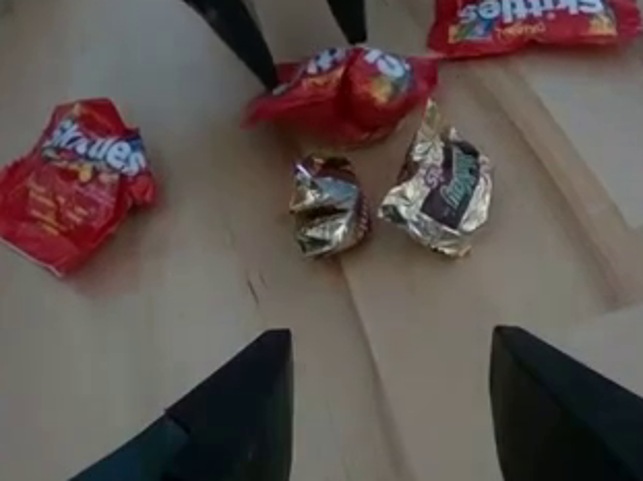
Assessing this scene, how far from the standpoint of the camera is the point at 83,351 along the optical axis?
0.223 metres

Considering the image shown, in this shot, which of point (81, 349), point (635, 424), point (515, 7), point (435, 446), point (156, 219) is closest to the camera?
point (635, 424)

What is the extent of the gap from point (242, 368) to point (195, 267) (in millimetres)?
152

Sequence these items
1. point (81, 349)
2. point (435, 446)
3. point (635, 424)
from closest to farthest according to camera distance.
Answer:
point (635, 424)
point (435, 446)
point (81, 349)

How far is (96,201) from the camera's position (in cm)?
24.5

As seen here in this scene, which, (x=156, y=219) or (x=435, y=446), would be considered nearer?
(x=435, y=446)

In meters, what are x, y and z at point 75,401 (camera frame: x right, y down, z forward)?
(-0.078, 0.051, 0.212)

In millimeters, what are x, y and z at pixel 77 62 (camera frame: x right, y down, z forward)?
(-118, -86, 321)

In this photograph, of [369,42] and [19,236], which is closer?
[19,236]

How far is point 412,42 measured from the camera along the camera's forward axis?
0.290 m

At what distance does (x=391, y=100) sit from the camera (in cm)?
23.6

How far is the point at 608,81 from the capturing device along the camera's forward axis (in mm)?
258

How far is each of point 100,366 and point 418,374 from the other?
0.338 feet

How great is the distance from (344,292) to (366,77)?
76mm

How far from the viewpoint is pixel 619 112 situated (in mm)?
247

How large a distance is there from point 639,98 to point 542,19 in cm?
5.1

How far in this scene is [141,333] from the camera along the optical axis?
8.81 inches

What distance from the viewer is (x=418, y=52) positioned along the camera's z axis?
285mm

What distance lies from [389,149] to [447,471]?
0.121 meters

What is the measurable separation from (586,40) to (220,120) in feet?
0.491

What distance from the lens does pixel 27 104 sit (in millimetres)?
309

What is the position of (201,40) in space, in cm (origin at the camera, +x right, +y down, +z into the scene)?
(-5.7, -9.5, 31.6)
